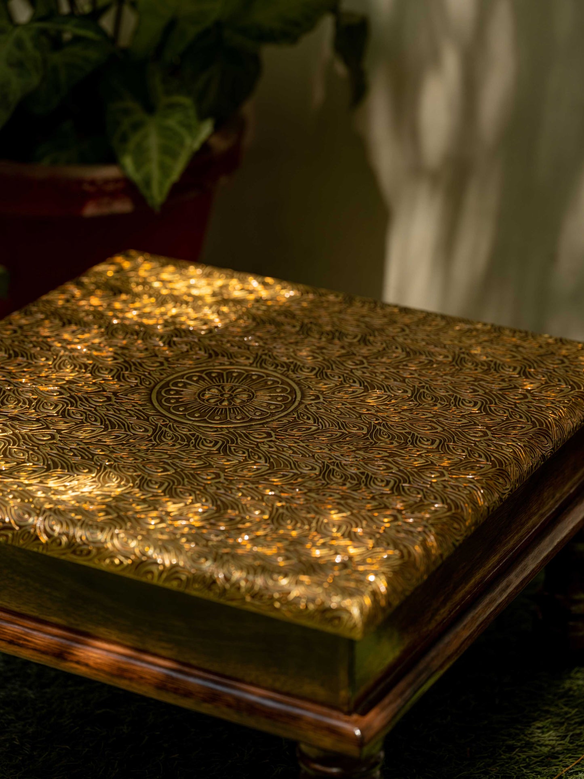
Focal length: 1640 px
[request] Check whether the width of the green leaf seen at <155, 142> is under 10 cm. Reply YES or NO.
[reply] YES
